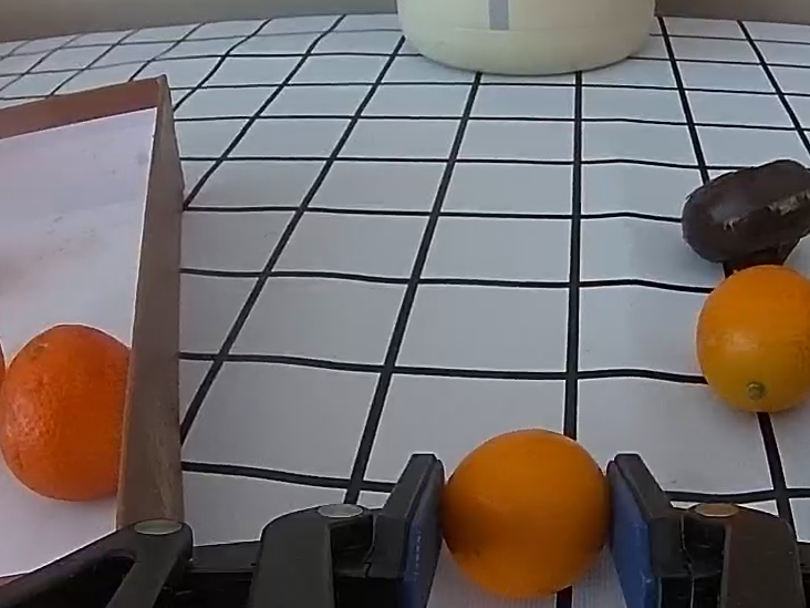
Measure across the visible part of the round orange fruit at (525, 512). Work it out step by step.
True span ≈ 2.9 cm
Endpoints: (518, 431), (534, 598)
Span in pixels = √((534 − 518)² + (598 − 431)²) = 168 px
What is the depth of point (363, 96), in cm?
35.8
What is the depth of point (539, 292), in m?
0.234
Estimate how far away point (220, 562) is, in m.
0.091
